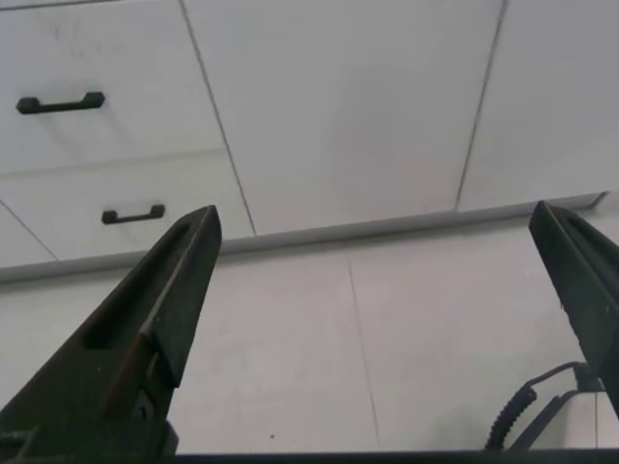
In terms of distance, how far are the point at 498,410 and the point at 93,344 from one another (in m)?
0.72

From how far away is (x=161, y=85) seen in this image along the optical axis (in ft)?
1.84

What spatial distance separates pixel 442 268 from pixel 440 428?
309 mm

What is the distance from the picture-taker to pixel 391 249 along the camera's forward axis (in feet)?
2.88

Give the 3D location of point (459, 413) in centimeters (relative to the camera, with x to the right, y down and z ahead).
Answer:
(24.1, 29.2, 65.8)

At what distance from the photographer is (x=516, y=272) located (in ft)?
2.68

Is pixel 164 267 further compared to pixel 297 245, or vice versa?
pixel 297 245

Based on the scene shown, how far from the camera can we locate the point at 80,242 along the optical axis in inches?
30.56

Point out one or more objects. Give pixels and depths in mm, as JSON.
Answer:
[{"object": "grey tiled floor", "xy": [361, 348], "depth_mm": 744}]

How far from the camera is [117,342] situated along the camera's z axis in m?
0.08

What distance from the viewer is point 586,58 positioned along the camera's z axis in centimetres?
57.5

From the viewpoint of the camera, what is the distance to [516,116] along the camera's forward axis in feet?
2.11

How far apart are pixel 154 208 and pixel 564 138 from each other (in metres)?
0.70

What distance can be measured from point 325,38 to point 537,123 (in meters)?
0.37

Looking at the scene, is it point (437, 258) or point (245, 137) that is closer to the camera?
point (245, 137)

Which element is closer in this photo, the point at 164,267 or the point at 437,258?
the point at 164,267

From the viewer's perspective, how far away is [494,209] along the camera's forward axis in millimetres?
871

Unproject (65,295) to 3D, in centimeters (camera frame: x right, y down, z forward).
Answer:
(-48.5, 12.7, 88.0)
